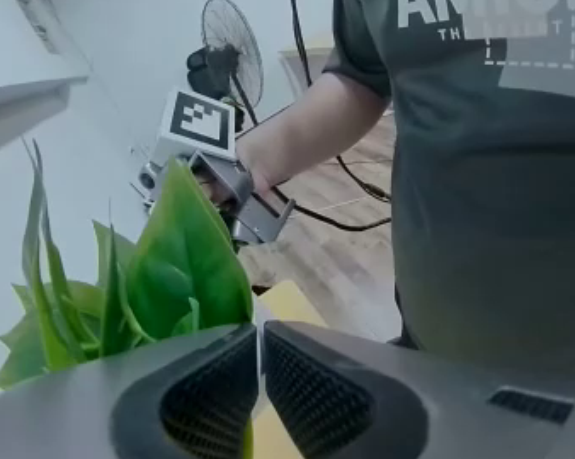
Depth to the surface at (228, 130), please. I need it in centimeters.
21.7 cm

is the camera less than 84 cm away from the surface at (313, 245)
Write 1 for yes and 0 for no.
0

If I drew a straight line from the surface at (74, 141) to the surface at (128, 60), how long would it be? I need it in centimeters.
113.7 cm

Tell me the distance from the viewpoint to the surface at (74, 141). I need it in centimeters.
116.1 cm

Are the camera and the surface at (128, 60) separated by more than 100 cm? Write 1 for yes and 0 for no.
1

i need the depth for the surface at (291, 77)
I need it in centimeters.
248.4 cm

